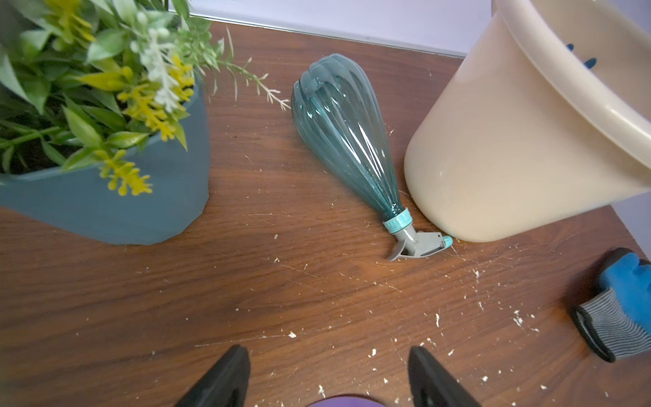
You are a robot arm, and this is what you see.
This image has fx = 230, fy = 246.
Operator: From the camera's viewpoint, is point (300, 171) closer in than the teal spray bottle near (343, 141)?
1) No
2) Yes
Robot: 1) No
